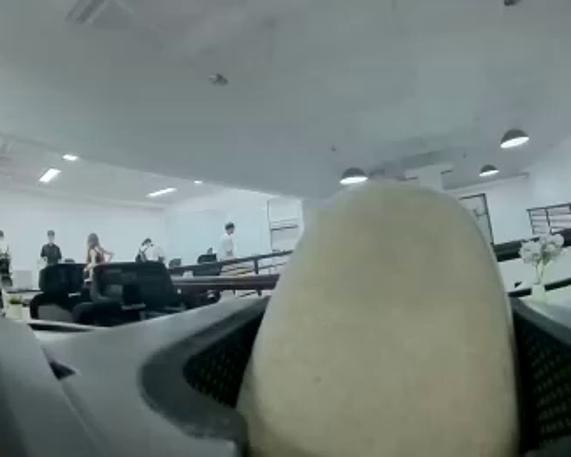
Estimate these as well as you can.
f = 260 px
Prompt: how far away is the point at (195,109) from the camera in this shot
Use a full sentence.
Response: The depth of the point at (195,109) is 3.55m.

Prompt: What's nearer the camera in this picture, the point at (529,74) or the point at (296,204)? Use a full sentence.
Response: Depth-wise, of the point at (529,74) and the point at (296,204), the nearer is the point at (529,74).

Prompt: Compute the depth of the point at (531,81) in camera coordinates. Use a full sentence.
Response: The depth of the point at (531,81) is 2.50m.

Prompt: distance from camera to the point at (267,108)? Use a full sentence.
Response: The point at (267,108) has a depth from the camera of 4.11m.

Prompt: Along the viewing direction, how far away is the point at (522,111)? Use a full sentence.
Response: In camera coordinates, the point at (522,111) has a depth of 3.28m.

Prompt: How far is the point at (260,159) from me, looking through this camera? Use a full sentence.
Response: The point at (260,159) is at a depth of 4.72m.

